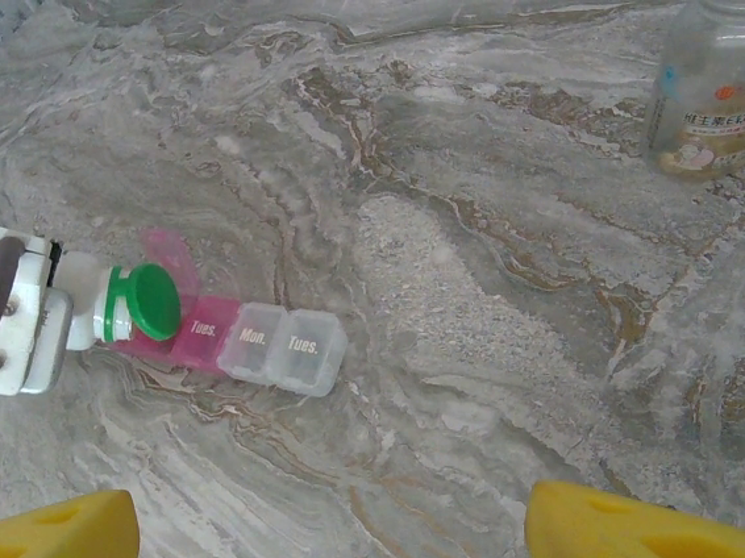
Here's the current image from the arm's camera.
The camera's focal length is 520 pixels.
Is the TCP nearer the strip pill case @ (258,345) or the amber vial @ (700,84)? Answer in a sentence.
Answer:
Closest is the strip pill case.
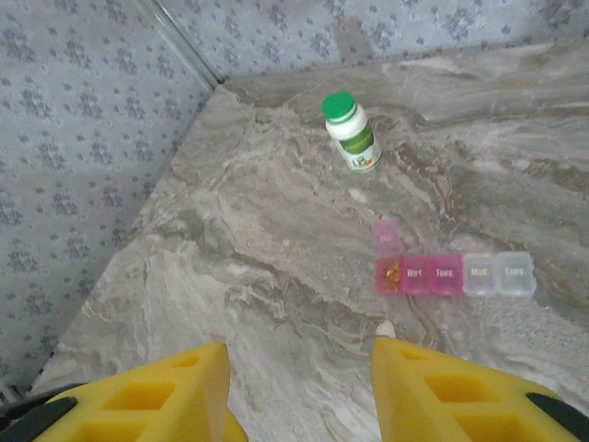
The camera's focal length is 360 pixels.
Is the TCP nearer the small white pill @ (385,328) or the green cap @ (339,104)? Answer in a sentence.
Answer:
Closest is the small white pill.
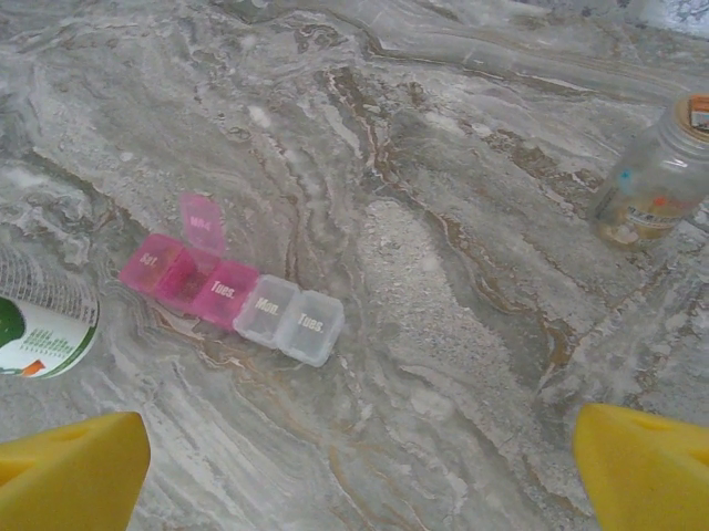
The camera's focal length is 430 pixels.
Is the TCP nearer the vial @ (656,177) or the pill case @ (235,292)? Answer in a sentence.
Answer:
Closest is the pill case.
